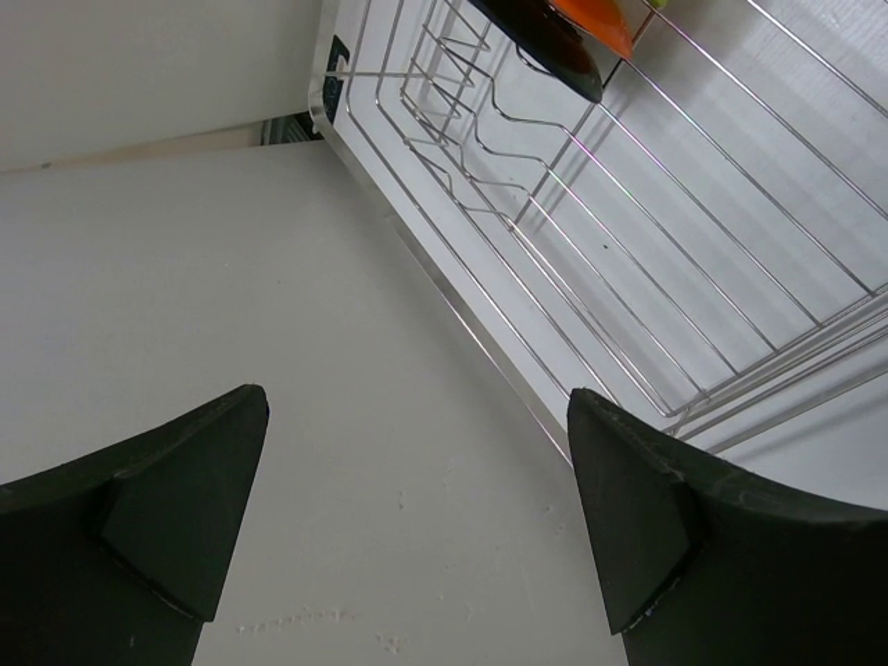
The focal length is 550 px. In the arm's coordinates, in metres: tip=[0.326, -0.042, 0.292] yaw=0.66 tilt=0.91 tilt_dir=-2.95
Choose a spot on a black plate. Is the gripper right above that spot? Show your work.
Black plate: at (555, 63)
Going straight down, the gripper lands at: (800, 207)
Offset right in the picture: about -0.098 m
Offset up in the picture: about 0.074 m
Picture right, in the arm's axes = (cos(yaw), sin(yaw)) = (cos(0.66), sin(0.66)) = (0.790, 0.613)
Picture up, in the arm's axes = (-sin(yaw), cos(yaw)) = (-0.613, 0.790)
Move = offset right * picture right + offset up * picture up = -0.098 * (0.790, 0.613) + 0.074 * (-0.613, 0.790) = (-0.123, -0.002) m
Target = tip + move = (0.326, -0.042) + (-0.123, -0.002) = (0.203, -0.044) m
Length of the move = sqrt((-0.123)^2 + (-0.002)^2) = 0.123 m
Lined up (within 0.02 m)? 0.123 >= 0.02, so no
